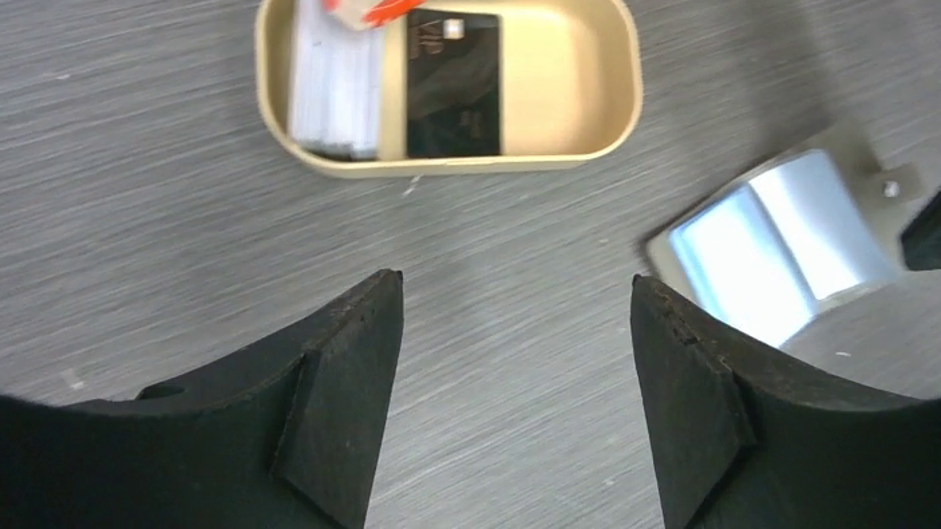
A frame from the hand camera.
in the photo, which way should the gripper shift sideways to get out of the way of the black card? Right.
what side of the gripper is the tan tray at (569, 40) on, horizontally speaking, in this image? Right.
Is the gripper's fingertip position short of the tan tray at (569, 40) after moving 11 centimetres forward? Yes.
